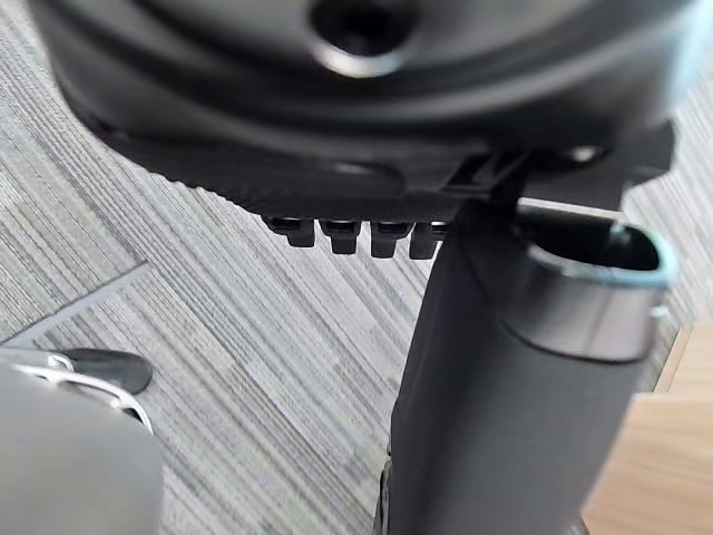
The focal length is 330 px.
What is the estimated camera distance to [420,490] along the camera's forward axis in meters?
0.06

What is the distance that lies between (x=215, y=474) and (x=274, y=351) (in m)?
0.20

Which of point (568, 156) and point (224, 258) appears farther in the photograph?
point (224, 258)

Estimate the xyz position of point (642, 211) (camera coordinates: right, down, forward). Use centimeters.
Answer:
(97.9, -26.5, 118.1)

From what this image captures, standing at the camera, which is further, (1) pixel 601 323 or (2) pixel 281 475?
(2) pixel 281 475

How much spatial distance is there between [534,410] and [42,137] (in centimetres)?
70.5

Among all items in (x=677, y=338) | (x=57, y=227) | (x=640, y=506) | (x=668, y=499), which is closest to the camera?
(x=57, y=227)

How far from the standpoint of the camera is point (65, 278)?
46.7cm

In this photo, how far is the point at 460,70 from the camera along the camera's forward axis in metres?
0.04

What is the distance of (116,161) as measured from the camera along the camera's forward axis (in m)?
0.52

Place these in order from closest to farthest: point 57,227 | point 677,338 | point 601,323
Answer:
point 601,323 < point 57,227 < point 677,338

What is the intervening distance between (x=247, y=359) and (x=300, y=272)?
0.578 ft

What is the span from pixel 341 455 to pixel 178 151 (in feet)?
2.09

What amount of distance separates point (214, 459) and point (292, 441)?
120mm

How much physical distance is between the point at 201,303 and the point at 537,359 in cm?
57.4

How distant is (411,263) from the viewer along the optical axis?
723 mm

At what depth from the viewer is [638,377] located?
44 mm

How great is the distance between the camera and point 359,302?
65.6 cm

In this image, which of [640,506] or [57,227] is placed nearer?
[57,227]

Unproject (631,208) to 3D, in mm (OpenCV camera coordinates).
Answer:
(914, -266, 1151)

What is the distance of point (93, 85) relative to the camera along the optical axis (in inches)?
1.68

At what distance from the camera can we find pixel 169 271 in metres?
0.52

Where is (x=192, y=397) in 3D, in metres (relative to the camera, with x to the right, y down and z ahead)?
(-0.274, 0.173, 0.511)
